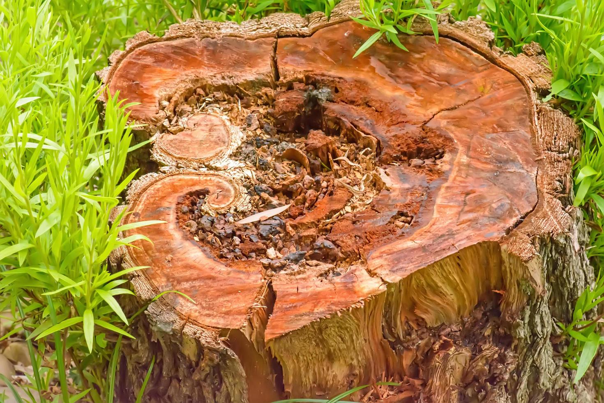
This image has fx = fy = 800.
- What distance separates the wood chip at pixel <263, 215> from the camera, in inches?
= 37.7
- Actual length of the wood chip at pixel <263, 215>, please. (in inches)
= 2.8
